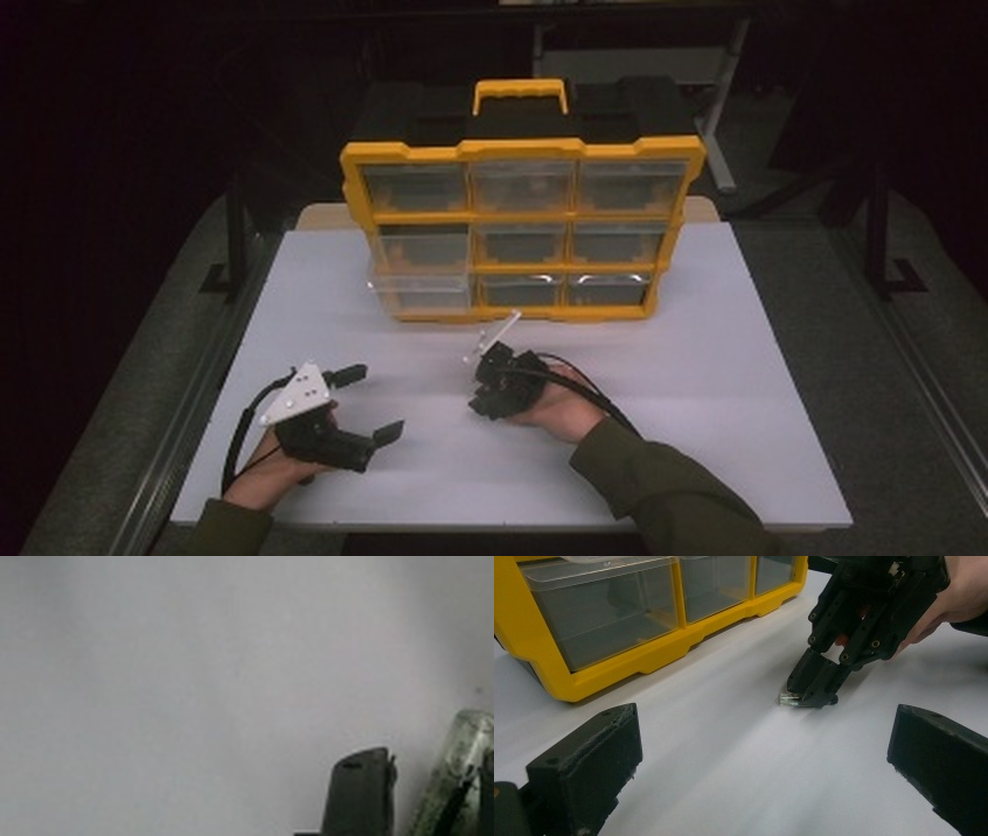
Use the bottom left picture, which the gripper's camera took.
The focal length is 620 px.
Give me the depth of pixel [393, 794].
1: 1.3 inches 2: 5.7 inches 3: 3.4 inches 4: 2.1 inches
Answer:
3: 3.4 inches
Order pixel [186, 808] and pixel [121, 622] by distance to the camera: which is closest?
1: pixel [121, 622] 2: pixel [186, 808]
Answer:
2: pixel [186, 808]
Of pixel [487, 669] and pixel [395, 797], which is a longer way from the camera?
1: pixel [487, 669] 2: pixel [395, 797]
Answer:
1: pixel [487, 669]
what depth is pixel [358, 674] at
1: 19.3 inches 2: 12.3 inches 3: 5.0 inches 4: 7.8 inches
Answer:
3: 5.0 inches
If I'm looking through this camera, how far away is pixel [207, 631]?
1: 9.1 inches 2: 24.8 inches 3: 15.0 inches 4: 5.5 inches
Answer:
4: 5.5 inches
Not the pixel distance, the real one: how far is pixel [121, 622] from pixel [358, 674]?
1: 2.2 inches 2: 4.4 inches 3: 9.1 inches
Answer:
1: 2.2 inches
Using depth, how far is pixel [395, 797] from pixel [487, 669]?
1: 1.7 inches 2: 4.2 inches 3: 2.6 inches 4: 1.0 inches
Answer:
1: 1.7 inches
